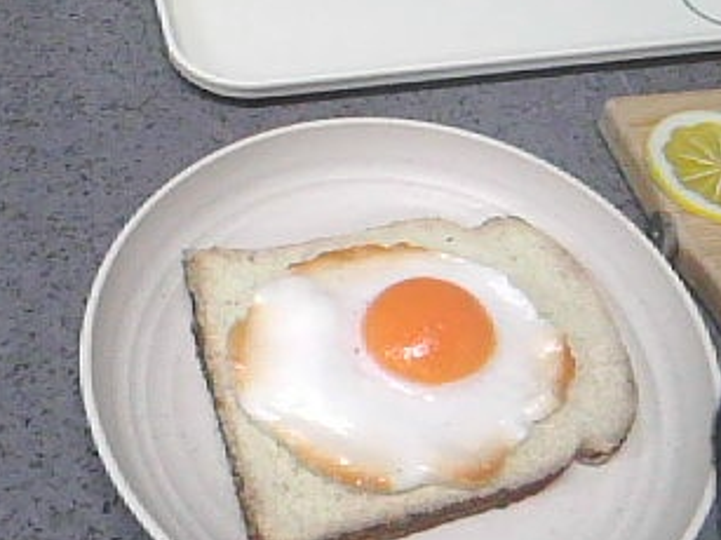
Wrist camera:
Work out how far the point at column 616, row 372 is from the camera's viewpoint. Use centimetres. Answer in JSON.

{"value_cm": 38.2}

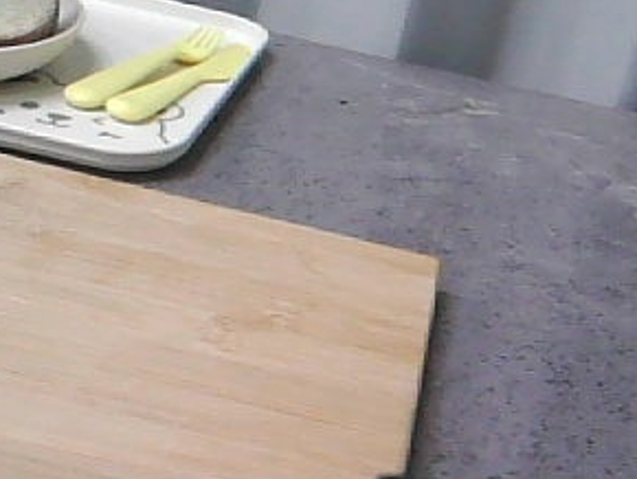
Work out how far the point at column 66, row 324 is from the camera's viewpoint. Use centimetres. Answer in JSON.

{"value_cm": 34.7}

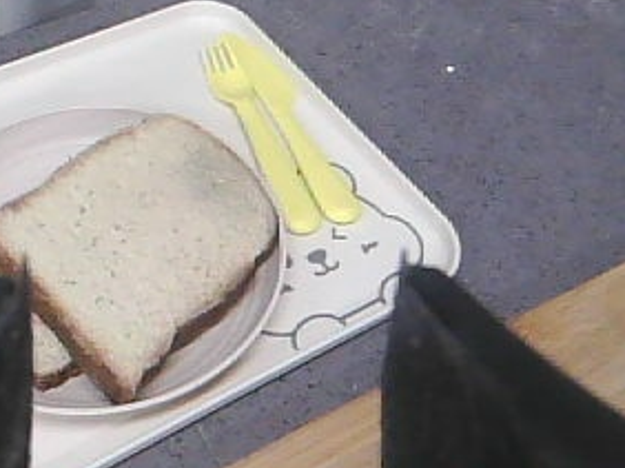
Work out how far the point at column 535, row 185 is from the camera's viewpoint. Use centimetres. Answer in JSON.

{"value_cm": 64.6}

